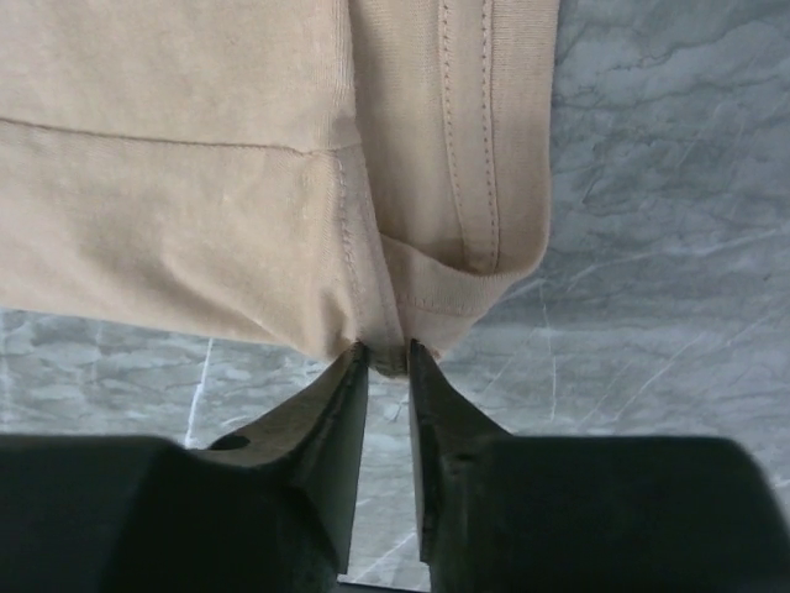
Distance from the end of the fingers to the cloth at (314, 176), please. 5.8 cm
